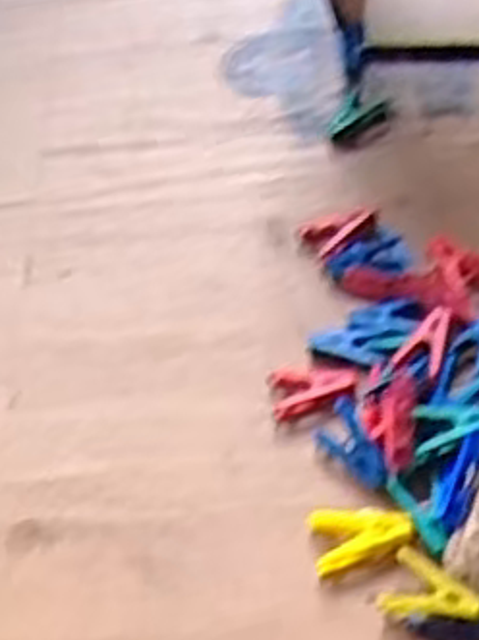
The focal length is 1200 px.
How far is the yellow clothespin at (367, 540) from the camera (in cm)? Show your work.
Endpoints: (308, 534), (416, 534)
Actual size ≈ 6.0 cm
Size in the image = 416 - 308 = 108 px
Distance from the camera = focal length × actual size / size in the image = 1200 × 6.0 / 108 = 66.7 cm
